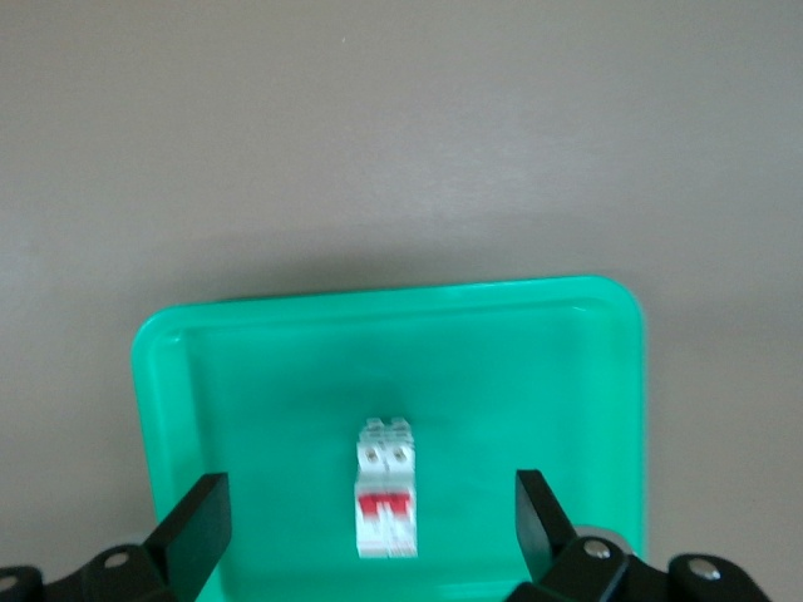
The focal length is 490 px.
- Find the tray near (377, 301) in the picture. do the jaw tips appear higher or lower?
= lower
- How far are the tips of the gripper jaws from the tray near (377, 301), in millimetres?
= 157
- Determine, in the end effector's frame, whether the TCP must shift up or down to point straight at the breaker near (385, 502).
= down
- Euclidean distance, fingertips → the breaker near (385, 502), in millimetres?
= 133
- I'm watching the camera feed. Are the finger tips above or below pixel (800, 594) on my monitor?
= above
